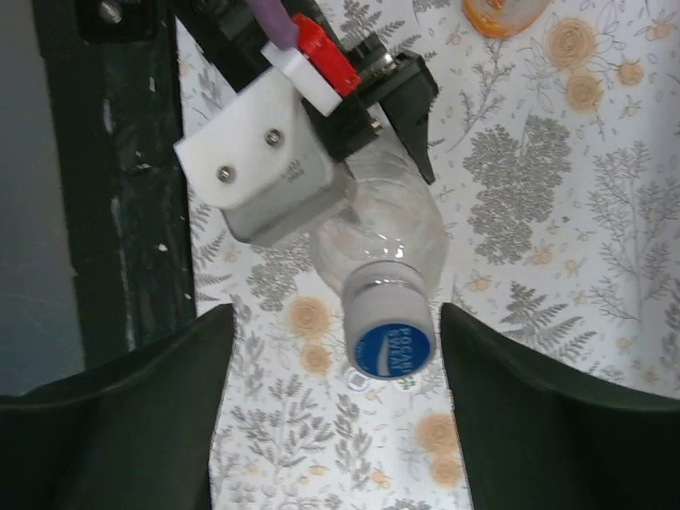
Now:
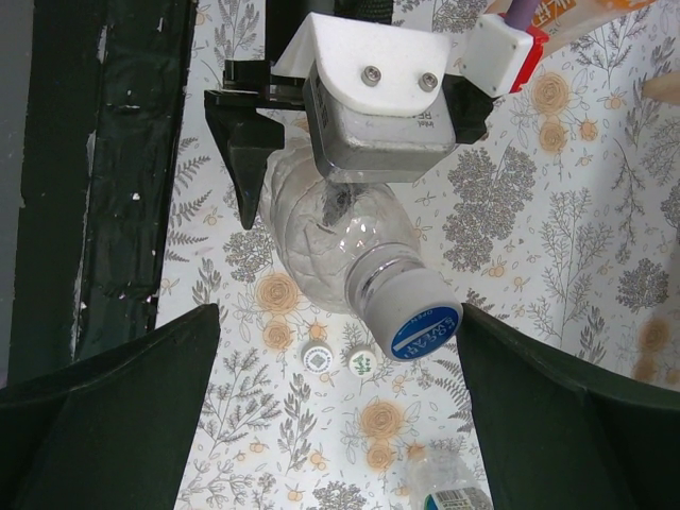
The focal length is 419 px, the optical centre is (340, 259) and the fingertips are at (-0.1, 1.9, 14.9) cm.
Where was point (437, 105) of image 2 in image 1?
[299, 148]
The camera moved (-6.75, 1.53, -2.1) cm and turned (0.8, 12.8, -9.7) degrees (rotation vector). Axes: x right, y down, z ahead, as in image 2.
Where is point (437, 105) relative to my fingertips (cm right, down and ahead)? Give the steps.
In image 1: (299, 148)
Lens distortion: small
Corrected for the turn = (299, 148) rotated by (-0.8, -12.8, 9.7) degrees = (222, 136)
Shift in x = 222 − 437 = -215 px
Pixels from centre = 222 − 340 = -118 px
Depth = (focal length × move right − pixels from centre × move ahead) ÷ shift = (419 × (-6.75) − (-118) × (-2.1)) ÷ (-215) = (-2828.25 − 247.8) ÷ (-215) = -3076.05 ÷ (-215) = 14.3 cm
Right of the camera = (x − centre x) × depth ÷ focal length = (437 − 340) × 14.3 ÷ 419 = 3.3 cm
Down from the camera = (y − centre y) × depth ÷ focal length = (105 − 259) × 14.3 ÷ 419 = -5.3 cm
From the fingertips = (right, down, depth) − fingertips = (3.3, -5.3, 14.3) − (-0.1, 1.9, 14.9) = (3.4, -7.2, -0.6) cm
Between the fingers? no
